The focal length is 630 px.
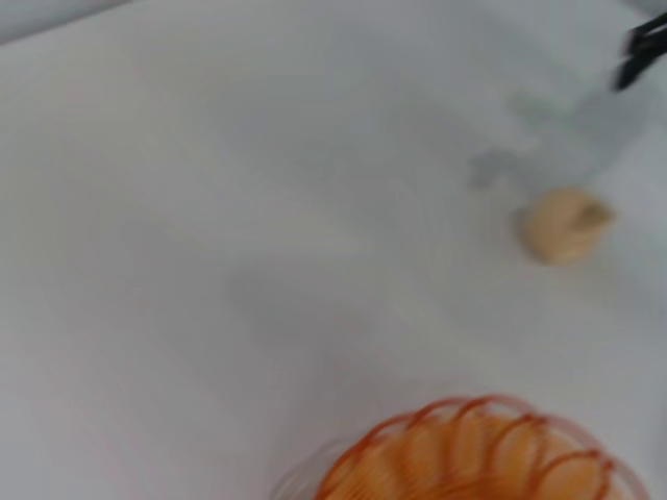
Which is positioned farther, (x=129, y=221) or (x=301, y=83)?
(x=301, y=83)

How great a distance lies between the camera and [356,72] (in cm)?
57.0

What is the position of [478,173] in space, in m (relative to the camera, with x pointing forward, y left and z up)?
(0.526, -0.125, 0.066)

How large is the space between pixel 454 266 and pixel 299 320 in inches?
5.10

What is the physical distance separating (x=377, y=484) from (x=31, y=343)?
18.9cm

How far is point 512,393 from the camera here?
1.284 feet

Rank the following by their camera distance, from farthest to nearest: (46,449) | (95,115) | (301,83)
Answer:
(301,83) > (95,115) > (46,449)

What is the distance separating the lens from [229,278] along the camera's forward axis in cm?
38.6

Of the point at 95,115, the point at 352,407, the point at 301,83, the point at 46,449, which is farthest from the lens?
the point at 301,83

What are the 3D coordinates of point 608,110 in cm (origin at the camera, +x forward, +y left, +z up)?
(65.5, -28.7, 14.5)

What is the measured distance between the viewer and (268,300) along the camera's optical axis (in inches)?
15.15

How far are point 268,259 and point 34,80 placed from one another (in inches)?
8.33

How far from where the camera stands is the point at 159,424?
319 mm

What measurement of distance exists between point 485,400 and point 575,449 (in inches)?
2.34

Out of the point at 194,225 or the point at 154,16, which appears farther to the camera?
the point at 154,16

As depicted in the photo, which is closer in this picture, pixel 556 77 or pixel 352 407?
pixel 352 407

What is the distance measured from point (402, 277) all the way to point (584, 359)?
0.13m

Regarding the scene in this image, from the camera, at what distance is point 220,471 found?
1.030ft

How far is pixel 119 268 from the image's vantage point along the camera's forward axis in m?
0.37

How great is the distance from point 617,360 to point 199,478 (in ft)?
0.95

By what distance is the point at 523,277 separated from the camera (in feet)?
1.51

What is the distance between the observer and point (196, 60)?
51.4 centimetres

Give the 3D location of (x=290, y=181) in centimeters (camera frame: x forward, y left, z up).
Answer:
(45.5, 2.6, 5.1)
